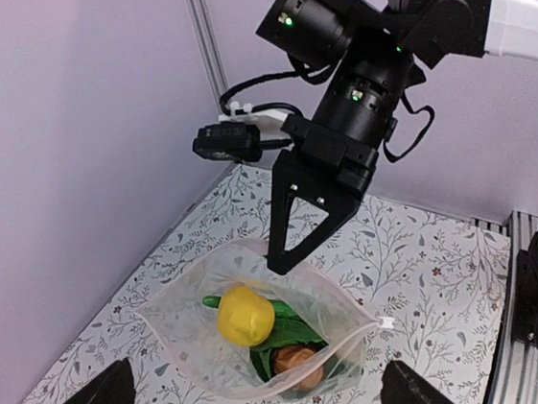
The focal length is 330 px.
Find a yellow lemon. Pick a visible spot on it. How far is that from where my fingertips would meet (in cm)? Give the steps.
Where the fingertips would meet: at (257, 380), depth ≈ 9.4 cm
Yellow lemon: at (245, 315), depth ≈ 34.5 cm
Forward = object depth − fingertip depth = 34.5 − 9.4 = 25.1 cm
Right of the fingertips ≈ -1.2 cm
Down from the fingertips ≈ 5.7 cm
Straight-line distance = √(forward² + right² + down²) = √(25.1² + (-1.2)² + 5.7²) = 25.8 cm
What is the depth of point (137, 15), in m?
0.540
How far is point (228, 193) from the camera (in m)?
0.808
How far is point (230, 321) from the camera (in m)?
0.349
